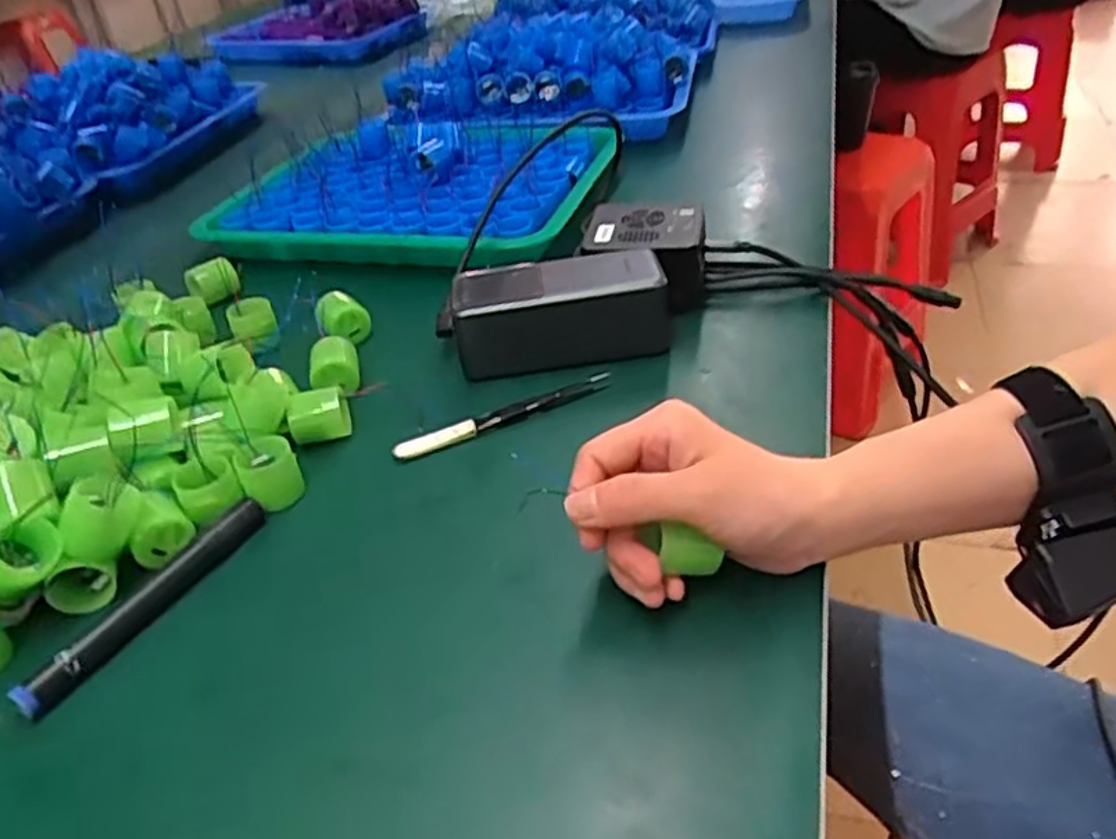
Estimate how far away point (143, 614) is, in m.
0.366
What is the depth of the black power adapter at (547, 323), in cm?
50.9
